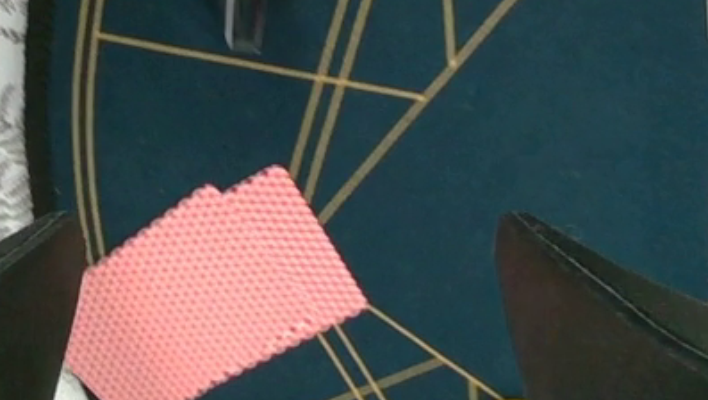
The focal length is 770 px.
For the spot at pixel (x=478, y=295) and the spot at pixel (x=621, y=370), how much farther from the camera is the first in centimeters? Digits only.
19

How far is the spot at pixel (x=635, y=277) from where the picture was taken in centimeters? Digits only.
11

I'd like the distance from the camera to the spot at pixel (x=541, y=131). Report lengths in centimeters. Digits only.
26

Is the separation between the spot at pixel (x=496, y=215) and the camera under 19 cm?
No.

